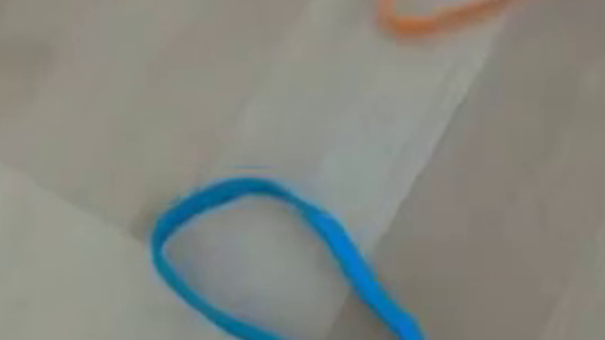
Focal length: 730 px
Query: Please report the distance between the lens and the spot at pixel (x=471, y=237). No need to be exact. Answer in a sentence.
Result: The depth at the spot at pixel (x=471, y=237) is 187 mm.
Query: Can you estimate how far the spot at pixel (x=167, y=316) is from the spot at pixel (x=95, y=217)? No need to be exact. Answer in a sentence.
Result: The vector from the spot at pixel (x=95, y=217) to the spot at pixel (x=167, y=316) has a length of 31 mm.
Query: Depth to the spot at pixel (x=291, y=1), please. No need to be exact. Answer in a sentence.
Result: The estimated depth of the spot at pixel (x=291, y=1) from the camera is 200 mm.
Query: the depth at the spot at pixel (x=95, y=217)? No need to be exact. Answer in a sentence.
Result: The spot at pixel (x=95, y=217) has a depth from the camera of 190 mm.
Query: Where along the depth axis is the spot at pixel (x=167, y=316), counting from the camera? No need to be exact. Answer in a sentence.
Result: The image puts the spot at pixel (x=167, y=316) at a depth of 185 mm.
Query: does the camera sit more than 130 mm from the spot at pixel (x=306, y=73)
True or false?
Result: true
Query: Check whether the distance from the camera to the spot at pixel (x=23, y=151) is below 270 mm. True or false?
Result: true
